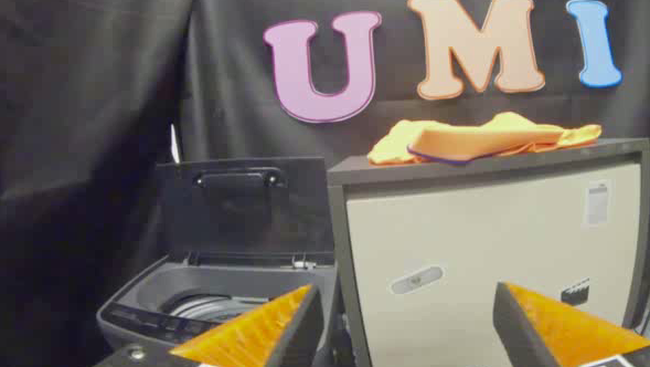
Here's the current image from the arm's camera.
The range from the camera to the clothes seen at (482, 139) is 12.4 inches.
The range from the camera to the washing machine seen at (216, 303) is 25.6 inches.
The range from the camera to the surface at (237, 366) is 3.6 inches.
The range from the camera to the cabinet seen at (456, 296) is 14.2 inches.
